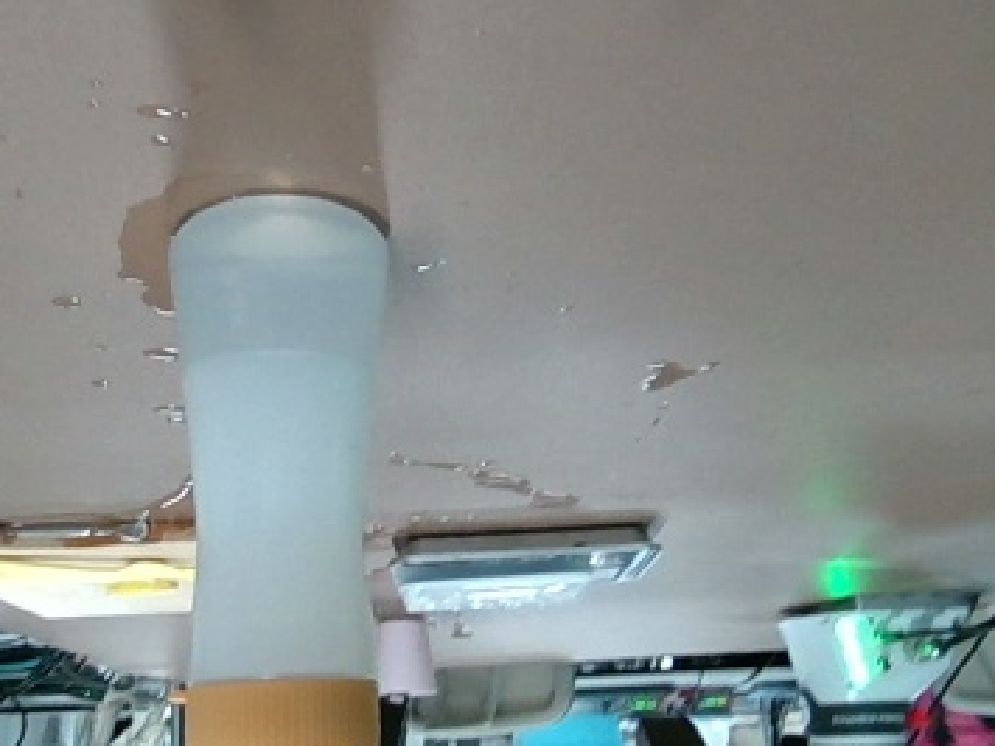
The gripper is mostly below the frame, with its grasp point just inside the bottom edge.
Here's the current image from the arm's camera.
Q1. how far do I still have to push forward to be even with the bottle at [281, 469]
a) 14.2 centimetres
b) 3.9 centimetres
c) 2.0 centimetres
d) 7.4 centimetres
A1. a)

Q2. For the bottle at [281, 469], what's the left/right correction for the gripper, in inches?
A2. 0.7 inches to the left

